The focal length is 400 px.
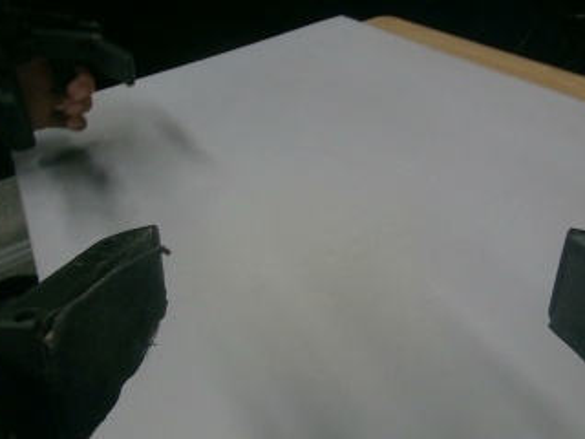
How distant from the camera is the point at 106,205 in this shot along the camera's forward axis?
1.146 feet

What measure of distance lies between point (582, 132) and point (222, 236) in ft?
1.108

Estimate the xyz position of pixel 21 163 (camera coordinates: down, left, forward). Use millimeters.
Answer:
(-56, 273, 415)

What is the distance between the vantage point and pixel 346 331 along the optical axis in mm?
236

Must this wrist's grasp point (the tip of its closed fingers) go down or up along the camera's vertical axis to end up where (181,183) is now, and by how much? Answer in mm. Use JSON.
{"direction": "up", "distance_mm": 38}

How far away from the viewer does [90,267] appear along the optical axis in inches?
2.79

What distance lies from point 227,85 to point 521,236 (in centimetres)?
37.7

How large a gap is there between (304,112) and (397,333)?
10.82 inches

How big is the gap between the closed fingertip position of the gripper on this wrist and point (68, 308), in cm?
7.1

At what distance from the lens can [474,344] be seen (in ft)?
0.721

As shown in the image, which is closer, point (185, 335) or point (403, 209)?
point (185, 335)

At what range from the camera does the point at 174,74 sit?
53.9 centimetres

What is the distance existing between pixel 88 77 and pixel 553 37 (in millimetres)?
1636

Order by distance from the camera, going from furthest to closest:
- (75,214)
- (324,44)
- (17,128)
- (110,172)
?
1. (324,44)
2. (110,172)
3. (75,214)
4. (17,128)

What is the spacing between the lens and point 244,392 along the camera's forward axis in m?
0.218

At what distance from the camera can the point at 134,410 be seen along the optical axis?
8.59 inches

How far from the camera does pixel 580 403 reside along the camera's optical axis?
0.625 feet

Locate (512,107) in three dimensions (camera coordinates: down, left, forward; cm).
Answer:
(-11.6, -22.6, 39.3)

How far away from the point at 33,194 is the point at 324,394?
0.321 meters

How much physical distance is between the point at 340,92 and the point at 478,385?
1.136 feet

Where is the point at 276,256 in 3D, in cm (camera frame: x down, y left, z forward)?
(2.7, 1.1, 28.5)

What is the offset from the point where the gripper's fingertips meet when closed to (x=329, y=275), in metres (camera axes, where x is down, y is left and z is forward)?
(0.031, -0.010, 0.156)

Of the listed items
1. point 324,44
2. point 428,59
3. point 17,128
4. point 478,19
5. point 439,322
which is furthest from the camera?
point 478,19

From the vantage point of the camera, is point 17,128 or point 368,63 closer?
point 17,128

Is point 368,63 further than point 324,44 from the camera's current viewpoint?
No

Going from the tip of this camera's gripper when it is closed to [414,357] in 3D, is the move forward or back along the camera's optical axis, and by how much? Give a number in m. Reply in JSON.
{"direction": "forward", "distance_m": 0.108}

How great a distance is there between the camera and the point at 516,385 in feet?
0.659
